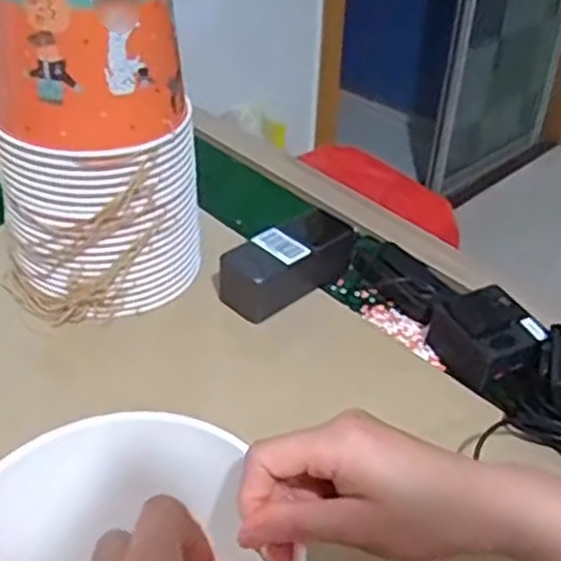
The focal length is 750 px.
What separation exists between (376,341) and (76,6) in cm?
35.4

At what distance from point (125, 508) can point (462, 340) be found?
32.7 centimetres

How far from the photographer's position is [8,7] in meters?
0.527

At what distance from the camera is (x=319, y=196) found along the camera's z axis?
833 millimetres

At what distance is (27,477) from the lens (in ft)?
1.292

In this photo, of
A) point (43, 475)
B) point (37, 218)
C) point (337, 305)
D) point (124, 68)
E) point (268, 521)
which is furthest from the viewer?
point (337, 305)

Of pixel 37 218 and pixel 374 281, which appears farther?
pixel 374 281

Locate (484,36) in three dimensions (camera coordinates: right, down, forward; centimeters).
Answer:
(61.9, -74.2, 225.8)

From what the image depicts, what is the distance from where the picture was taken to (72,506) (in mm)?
403

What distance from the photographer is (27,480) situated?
394 millimetres

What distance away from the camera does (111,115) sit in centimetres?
56.3

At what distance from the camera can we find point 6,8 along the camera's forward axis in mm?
529

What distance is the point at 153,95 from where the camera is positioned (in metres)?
0.573

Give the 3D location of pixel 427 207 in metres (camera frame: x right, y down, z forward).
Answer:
(0.228, -0.112, 1.158)

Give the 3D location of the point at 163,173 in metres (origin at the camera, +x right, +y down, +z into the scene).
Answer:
(-0.094, -0.086, 0.610)

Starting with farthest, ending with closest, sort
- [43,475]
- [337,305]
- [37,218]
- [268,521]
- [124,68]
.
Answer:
[337,305] > [37,218] > [124,68] > [43,475] > [268,521]

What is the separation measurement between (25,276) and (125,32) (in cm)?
25.2

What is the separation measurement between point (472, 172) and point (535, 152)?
0.277 meters

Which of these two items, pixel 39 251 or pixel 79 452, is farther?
pixel 39 251

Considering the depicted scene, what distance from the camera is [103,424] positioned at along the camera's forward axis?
0.403m

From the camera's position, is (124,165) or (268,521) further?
(124,165)

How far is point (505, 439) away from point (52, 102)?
421 millimetres

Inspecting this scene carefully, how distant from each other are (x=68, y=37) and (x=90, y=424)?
0.278 meters
